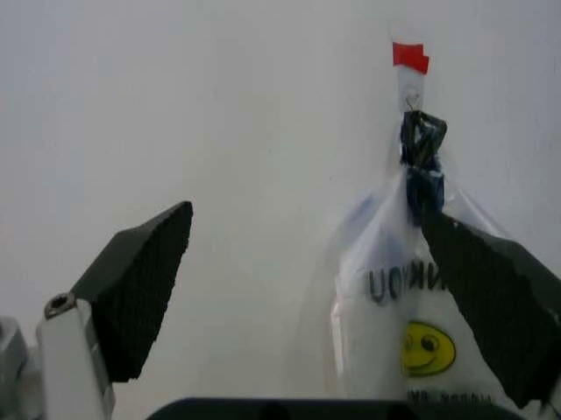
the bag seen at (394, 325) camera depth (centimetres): 38
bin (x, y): No bin in view
